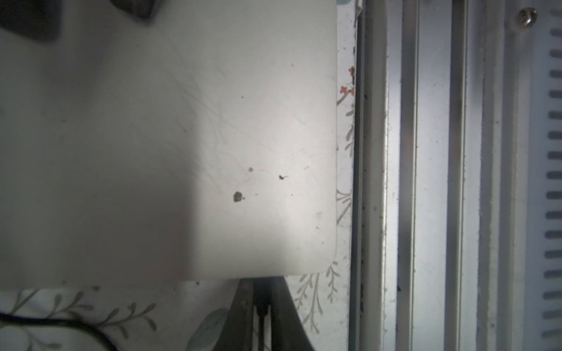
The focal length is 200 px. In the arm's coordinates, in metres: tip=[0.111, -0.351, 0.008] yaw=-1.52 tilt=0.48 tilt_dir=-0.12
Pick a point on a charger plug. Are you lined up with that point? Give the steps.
Charger plug: pixel (261, 299)
Going straight down, the gripper lands at: (268, 285)
Gap right in the image: about -0.004 m
Gap up in the image: about -0.002 m
Image right, in the arm's axes = (cos(yaw), sin(yaw)) = (cos(-1.52), sin(-1.52)) = (0.051, -0.999)
Image up, in the arm's axes = (-sin(yaw), cos(yaw)) = (0.999, 0.051)
Move = gap right * image right + gap up * image up = -0.004 * (0.051, -0.999) + (-0.002) * (0.999, 0.051) = (-0.002, 0.004) m
Target = tip + move = (0.111, -0.351) + (-0.002, 0.004) = (0.109, -0.347) m
Distance to move = sqrt((-0.002)^2 + 0.004^2) = 0.004 m
Lined up (within 0.02 m)? 0.004 < 0.02, so yes
